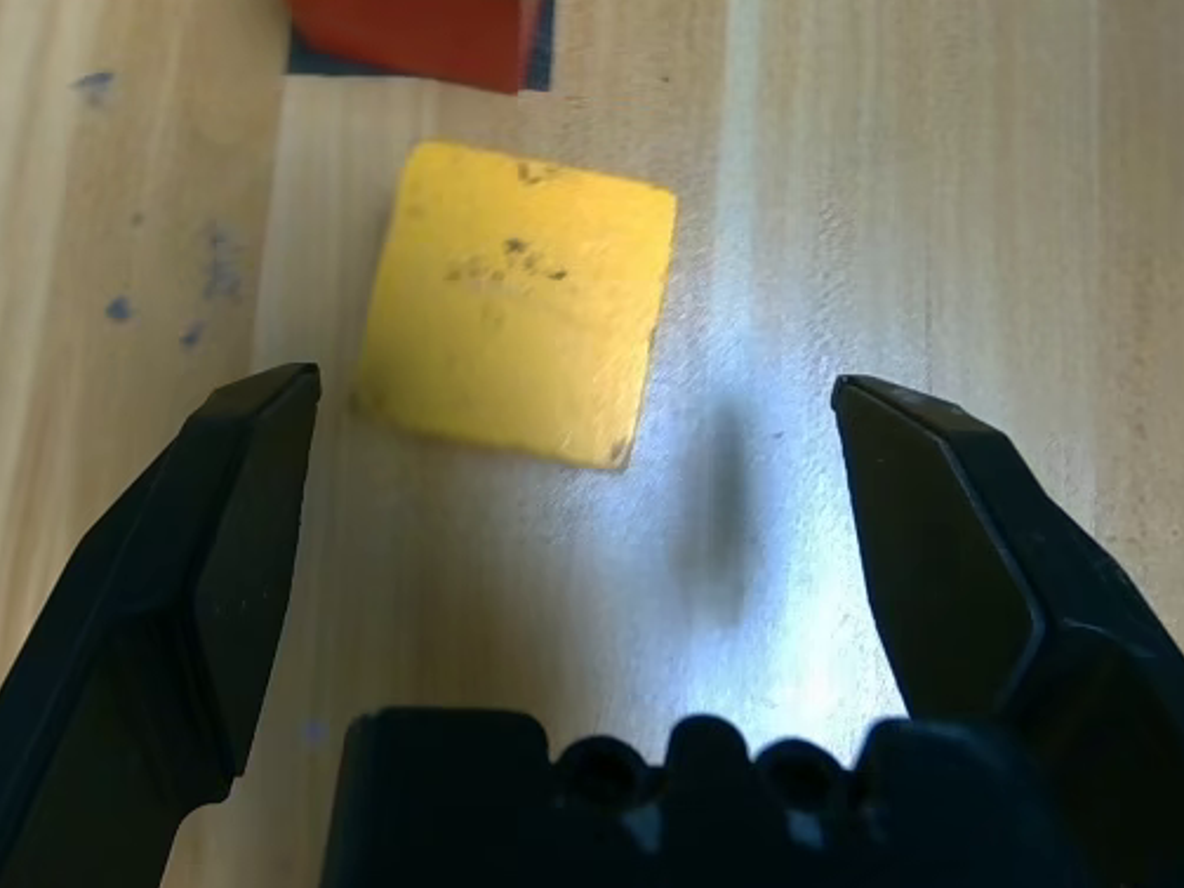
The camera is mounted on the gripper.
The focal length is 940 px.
**Question:** I'm curious, is the yellow block @ (521,279) wider than 52 millimeters?
**Answer:** No

**Question:** To bring the plain red matte cube @ (462,31) over to the yellow block @ (521,279), does the robot need to move it down or up in the image?
**Answer:** Down

